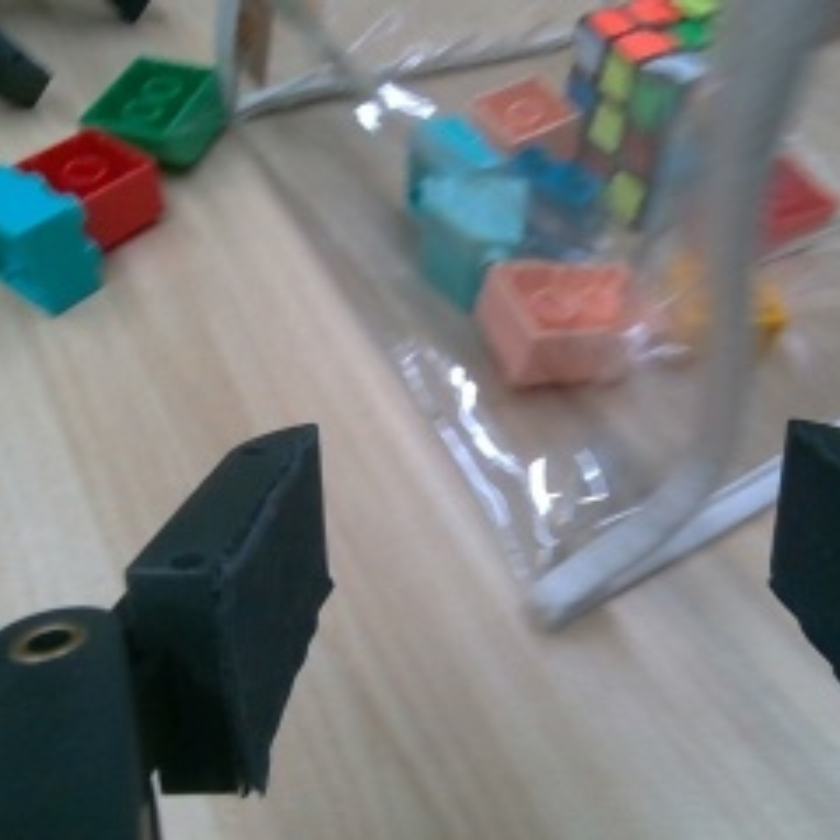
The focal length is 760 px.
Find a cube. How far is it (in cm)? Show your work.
Position in the image: (89, 166)
Edge pixels: (61, 140), (148, 226)
Size in the image = √((148 − 61)² + (226 − 140)²) = 122 px
Real size ≈ 3.9 cm
Depth = focal length × real size / size in the image = 760 × 3.9 / 122 = 24.3 cm
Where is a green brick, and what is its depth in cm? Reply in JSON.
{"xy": [162, 110], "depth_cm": 26.8}
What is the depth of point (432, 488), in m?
0.207
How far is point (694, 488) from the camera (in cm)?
16.2
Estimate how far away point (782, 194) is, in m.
0.274
